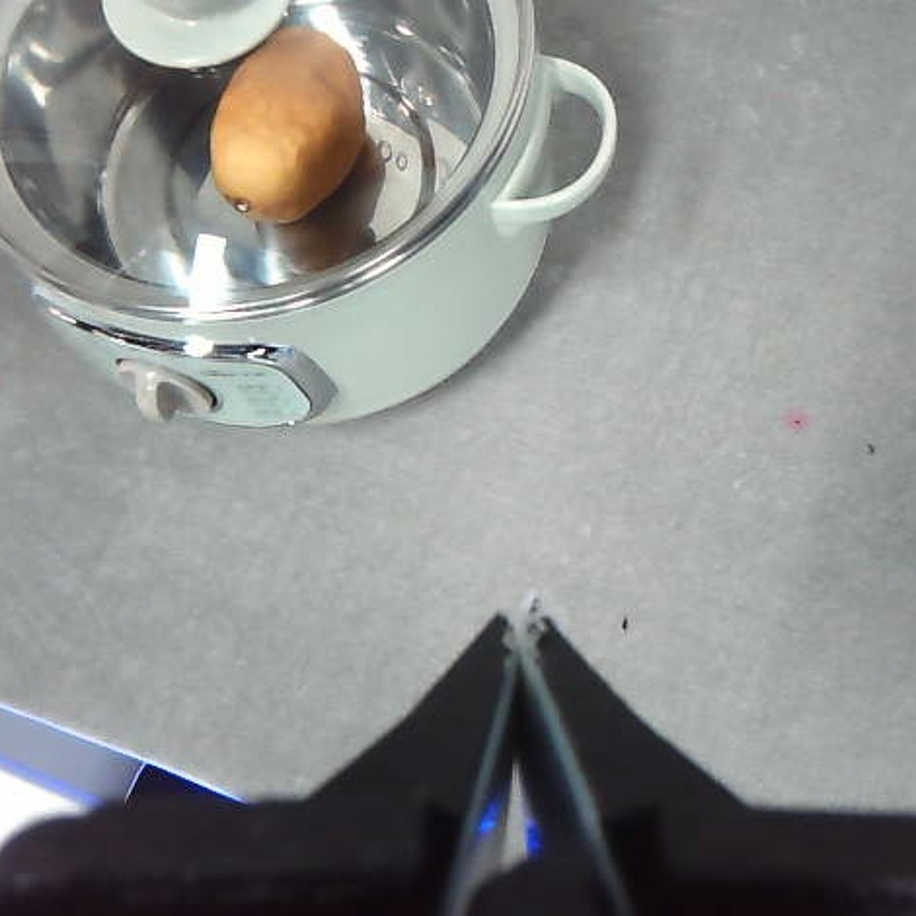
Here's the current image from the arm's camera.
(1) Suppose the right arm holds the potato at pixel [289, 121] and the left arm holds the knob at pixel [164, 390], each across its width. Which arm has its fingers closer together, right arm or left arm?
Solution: left arm
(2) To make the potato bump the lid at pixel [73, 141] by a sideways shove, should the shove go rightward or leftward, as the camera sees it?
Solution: leftward
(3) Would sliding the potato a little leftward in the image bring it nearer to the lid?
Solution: yes
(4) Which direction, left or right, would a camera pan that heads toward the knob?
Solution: left
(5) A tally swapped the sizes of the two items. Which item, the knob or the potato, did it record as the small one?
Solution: the potato
